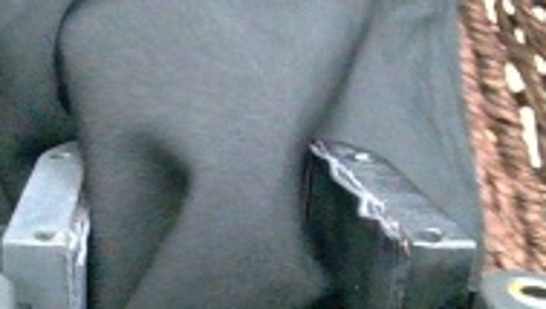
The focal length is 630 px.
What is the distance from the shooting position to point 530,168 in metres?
0.24

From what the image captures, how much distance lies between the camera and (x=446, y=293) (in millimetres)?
80

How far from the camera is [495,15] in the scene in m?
0.24

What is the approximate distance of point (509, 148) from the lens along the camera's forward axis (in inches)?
9.34

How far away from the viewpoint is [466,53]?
0.798ft

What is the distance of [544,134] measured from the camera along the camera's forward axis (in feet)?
0.74

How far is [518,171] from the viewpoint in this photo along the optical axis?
0.773ft

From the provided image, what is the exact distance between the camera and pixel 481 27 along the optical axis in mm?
245

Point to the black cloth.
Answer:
[226,53]
